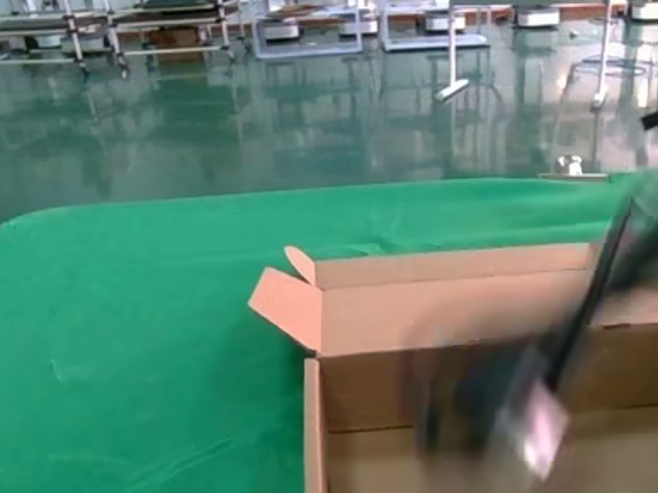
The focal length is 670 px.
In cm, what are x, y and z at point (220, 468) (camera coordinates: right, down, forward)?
(-6.1, 12.4, 37.0)

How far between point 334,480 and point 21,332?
0.311 meters

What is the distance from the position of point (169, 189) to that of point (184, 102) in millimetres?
1440

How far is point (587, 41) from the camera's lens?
16.197ft

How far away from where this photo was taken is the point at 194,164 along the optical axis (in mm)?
3145

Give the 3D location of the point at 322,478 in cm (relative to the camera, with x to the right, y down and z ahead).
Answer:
(-0.3, 10.4, 29.3)

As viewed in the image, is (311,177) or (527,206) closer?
(527,206)

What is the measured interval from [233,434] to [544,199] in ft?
1.412

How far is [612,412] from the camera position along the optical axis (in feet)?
1.261

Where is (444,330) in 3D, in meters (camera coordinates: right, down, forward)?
(0.079, 0.057, 0.446)

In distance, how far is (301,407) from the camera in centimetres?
41.7

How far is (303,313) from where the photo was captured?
0.435 meters

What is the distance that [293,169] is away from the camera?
299.4 cm

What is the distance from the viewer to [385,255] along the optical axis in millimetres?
591

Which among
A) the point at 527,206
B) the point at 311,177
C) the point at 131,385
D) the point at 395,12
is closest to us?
the point at 131,385

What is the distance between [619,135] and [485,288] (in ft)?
9.579

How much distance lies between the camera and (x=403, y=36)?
508.8 centimetres

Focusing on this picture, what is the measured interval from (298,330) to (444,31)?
4.979 m

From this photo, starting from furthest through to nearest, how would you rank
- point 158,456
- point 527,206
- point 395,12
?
1. point 395,12
2. point 527,206
3. point 158,456

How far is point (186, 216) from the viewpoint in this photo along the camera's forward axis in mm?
742

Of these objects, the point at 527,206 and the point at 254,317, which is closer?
the point at 254,317

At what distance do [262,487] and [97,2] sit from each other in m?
5.323

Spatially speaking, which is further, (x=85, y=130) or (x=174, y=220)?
(x=85, y=130)
